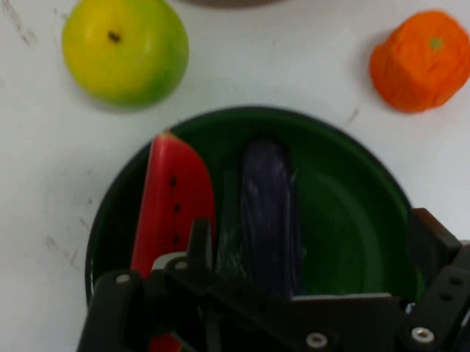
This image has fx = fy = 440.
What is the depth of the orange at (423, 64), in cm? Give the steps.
True span ~ 5.4 cm
Edges: (393, 31), (452, 96)
Span in pixels = sqrt((452 - 393)**2 + (96 - 31)**2) = 88 px
Distance from the camera = focal length * true span / span in pixels = 440 * 5.4 / 88 = 27.0 cm
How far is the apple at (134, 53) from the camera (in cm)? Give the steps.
True span ~ 8.1 cm
Edges: (63, 53), (188, 53)
Span in pixels = 188 - 63 = 125 px
Distance from the camera = focal length * true span / span in pixels = 440 * 8.1 / 125 = 28.5 cm
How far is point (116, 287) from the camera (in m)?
0.123
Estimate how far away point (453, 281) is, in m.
0.113
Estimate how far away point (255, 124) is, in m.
0.300
